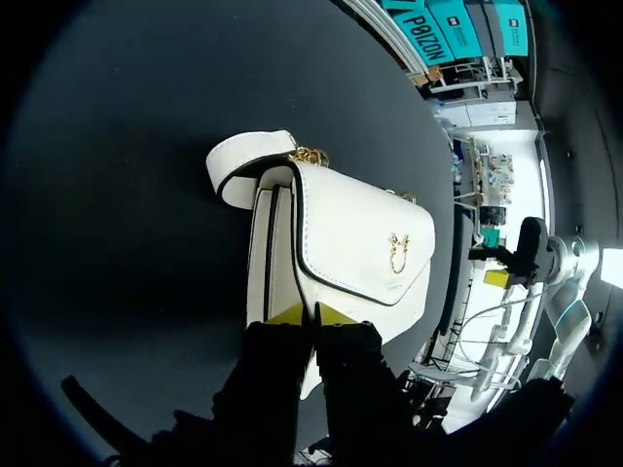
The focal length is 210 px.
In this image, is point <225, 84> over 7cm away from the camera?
Yes.
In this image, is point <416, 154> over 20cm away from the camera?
Yes.
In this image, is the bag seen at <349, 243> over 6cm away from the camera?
Yes.
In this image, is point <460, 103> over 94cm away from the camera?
Yes.
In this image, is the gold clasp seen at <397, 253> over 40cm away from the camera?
No.
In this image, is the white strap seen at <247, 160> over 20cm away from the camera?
No.
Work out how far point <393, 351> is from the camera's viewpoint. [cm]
About 30.5cm.
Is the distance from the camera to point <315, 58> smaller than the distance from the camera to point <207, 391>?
No.
